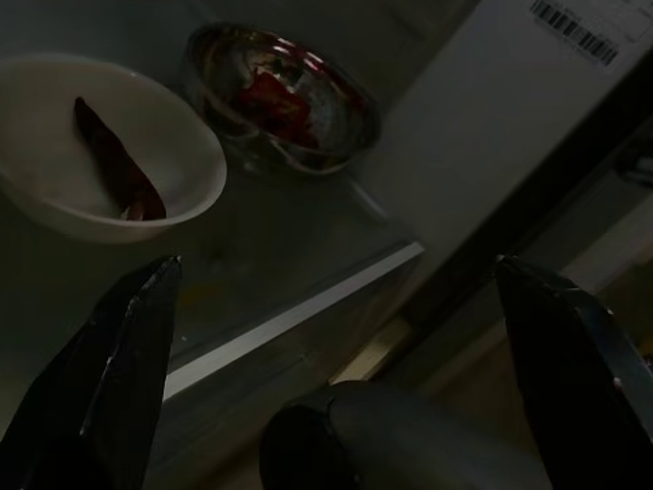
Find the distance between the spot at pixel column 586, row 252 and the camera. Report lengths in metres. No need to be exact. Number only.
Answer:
0.43
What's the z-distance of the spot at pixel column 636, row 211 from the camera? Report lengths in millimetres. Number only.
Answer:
398
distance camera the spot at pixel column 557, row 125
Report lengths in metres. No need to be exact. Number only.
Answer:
0.42
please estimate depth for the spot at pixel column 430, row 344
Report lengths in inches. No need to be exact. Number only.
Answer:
22
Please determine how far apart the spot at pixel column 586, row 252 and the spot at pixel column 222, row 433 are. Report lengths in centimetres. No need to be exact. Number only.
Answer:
35
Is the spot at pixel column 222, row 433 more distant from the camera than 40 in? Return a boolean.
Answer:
False
